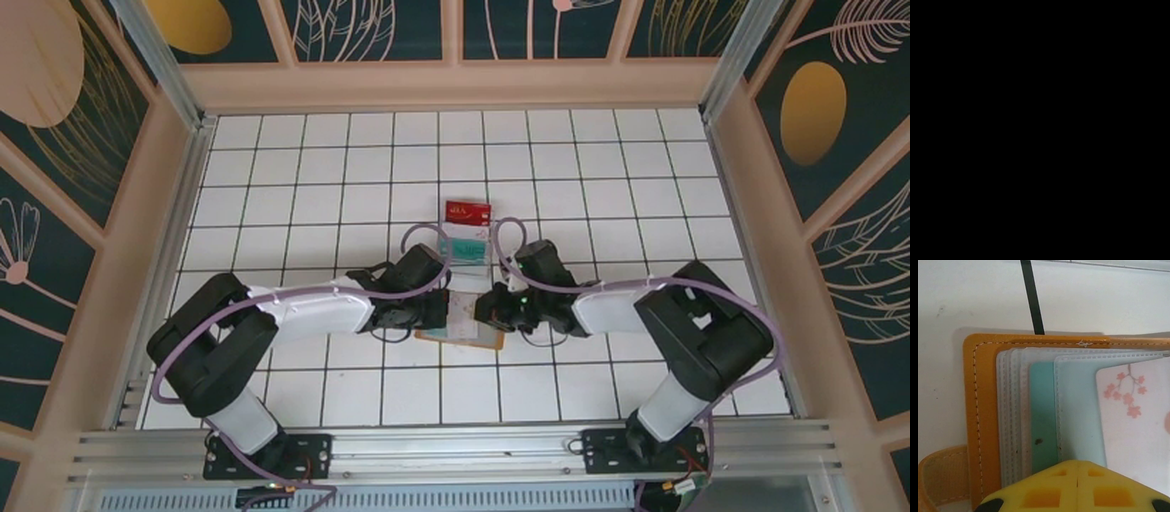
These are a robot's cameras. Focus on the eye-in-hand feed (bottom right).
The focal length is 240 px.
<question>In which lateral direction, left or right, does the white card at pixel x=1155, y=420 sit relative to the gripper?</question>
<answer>I'd say right.</answer>
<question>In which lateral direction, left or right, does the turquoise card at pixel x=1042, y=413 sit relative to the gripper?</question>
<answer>I'd say left.</answer>
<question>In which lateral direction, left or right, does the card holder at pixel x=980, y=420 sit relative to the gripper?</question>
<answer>I'd say left.</answer>
